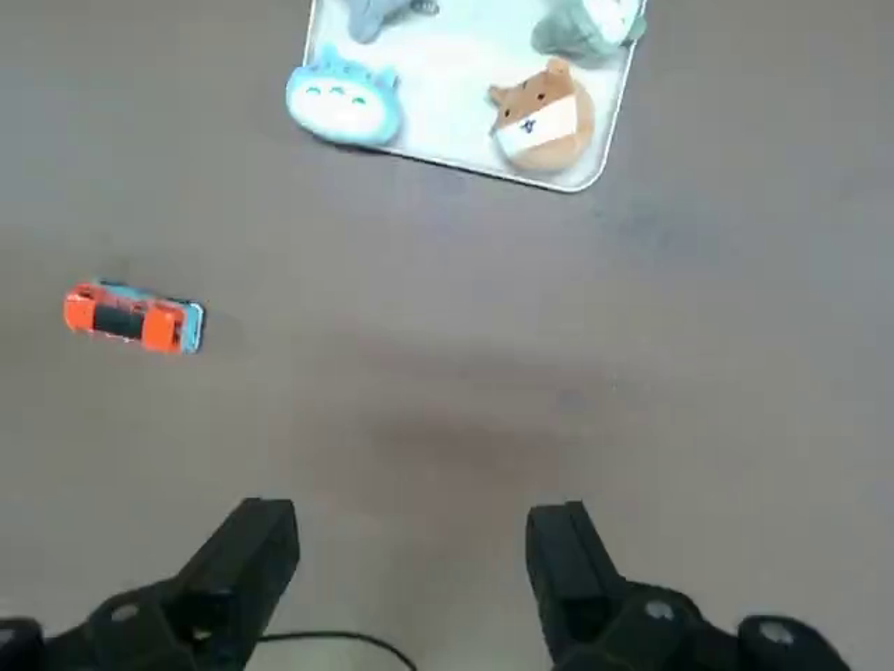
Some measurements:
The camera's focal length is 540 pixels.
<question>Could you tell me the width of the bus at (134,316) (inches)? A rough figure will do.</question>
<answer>2 inches.</answer>
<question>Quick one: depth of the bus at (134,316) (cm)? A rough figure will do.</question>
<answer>52 centimeters.</answer>
